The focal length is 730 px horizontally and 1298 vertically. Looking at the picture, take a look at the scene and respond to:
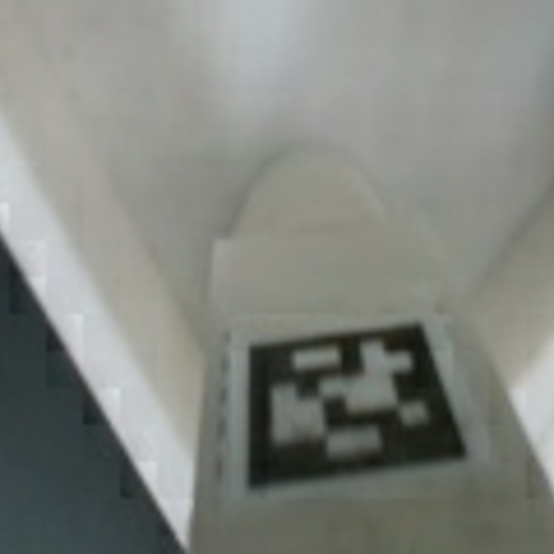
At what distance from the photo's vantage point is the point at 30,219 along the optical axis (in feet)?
0.337

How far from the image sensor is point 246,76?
0.127m

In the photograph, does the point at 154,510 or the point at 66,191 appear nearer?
the point at 66,191

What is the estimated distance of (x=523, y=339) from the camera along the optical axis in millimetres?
116

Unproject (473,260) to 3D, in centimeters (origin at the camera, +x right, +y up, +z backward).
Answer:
(3.7, 0.2, -13.4)

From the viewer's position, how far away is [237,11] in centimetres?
12.5

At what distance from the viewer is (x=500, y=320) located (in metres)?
0.124

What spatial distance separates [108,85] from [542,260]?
0.250 ft

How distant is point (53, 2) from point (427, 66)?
0.210 ft

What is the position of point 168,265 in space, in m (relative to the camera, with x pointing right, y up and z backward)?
(-0.020, 0.001, -0.133)

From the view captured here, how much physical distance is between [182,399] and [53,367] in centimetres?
3.4

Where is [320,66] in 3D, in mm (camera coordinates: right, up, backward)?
(8, 21, -127)

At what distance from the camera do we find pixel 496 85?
129 millimetres

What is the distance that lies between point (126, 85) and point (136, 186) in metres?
0.010

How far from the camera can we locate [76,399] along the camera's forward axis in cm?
13.9

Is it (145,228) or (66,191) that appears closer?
(66,191)

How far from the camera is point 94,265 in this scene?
109mm

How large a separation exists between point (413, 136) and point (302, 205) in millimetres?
22

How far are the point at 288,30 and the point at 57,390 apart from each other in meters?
0.058

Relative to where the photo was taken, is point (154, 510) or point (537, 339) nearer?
point (537, 339)

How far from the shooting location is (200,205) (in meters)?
0.131
